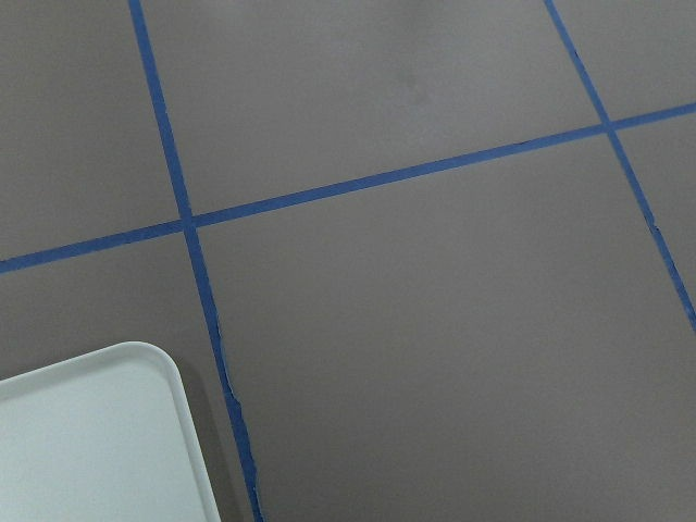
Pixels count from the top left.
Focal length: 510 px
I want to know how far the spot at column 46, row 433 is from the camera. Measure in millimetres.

Depth: 346 millimetres.

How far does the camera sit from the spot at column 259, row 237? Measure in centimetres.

Looks like 40.7 centimetres.

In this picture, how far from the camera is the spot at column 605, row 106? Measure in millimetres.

About 494 millimetres.

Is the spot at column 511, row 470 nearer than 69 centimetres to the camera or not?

Yep

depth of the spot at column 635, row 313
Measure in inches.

17.4 inches from the camera.

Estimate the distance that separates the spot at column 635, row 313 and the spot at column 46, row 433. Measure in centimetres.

I'd say 47.4 centimetres.

